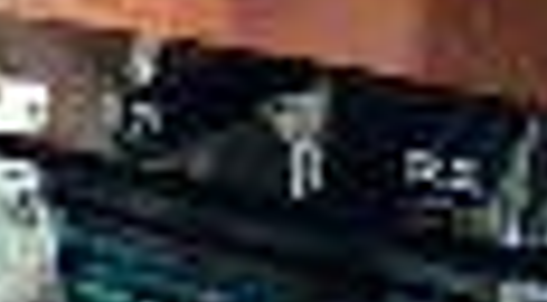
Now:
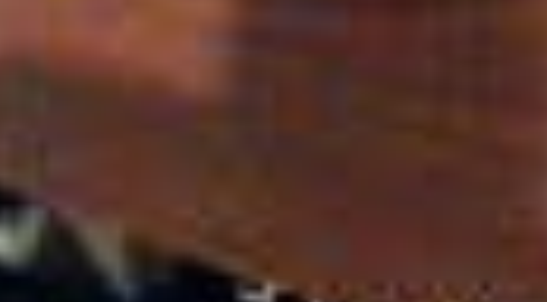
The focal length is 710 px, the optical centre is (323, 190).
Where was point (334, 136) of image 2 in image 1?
[536, 9]
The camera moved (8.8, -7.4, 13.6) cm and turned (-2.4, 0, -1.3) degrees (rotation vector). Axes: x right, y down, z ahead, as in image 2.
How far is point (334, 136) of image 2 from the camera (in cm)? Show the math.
In image 1: (536, 9)
Lens distortion: too large to triangulate
Estimated depth ≈ 14.4 cm
